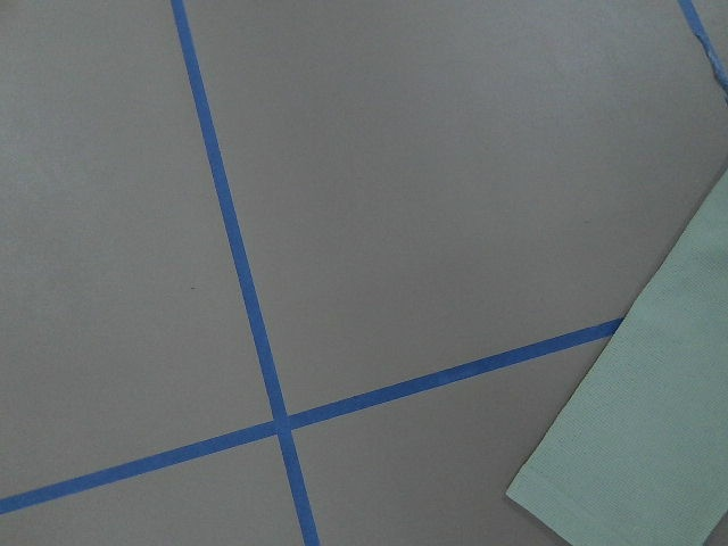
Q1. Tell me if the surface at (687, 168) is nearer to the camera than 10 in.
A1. Nope

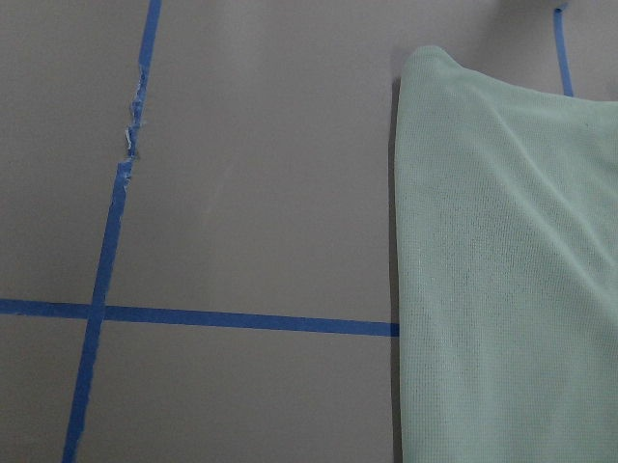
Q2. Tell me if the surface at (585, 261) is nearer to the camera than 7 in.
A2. Nope

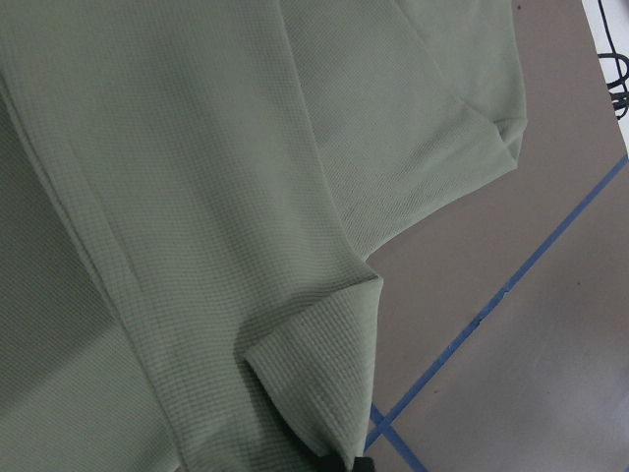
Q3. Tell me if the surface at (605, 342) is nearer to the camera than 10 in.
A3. Nope

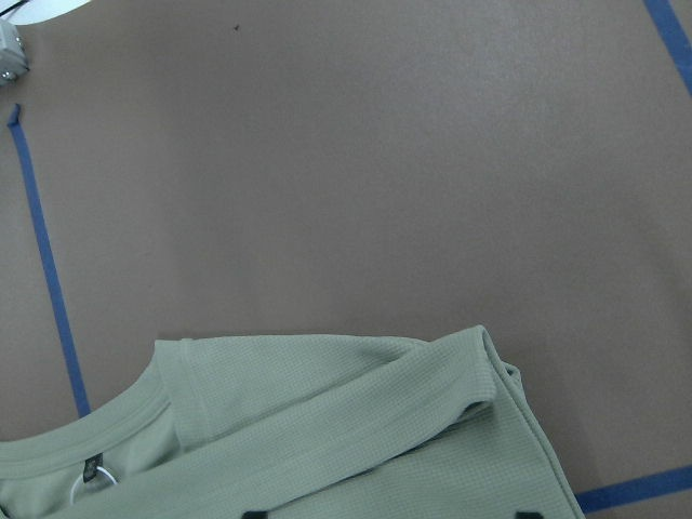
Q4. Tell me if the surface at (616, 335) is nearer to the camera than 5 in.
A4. Nope

